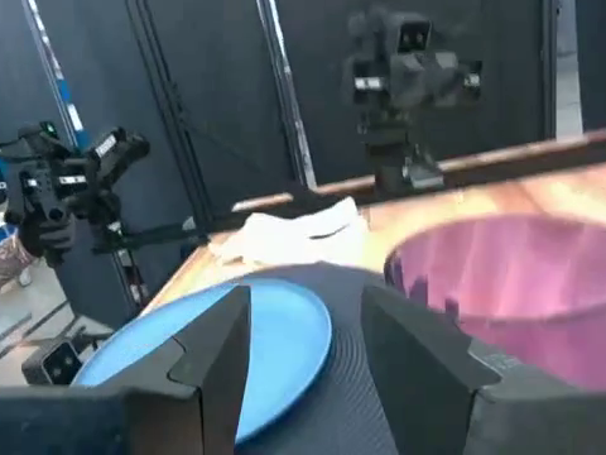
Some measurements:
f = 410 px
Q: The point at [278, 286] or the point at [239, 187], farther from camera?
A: The point at [239, 187].
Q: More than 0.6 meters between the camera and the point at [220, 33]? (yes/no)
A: Yes.
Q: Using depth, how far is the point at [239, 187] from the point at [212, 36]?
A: Approximately 0.62 meters.
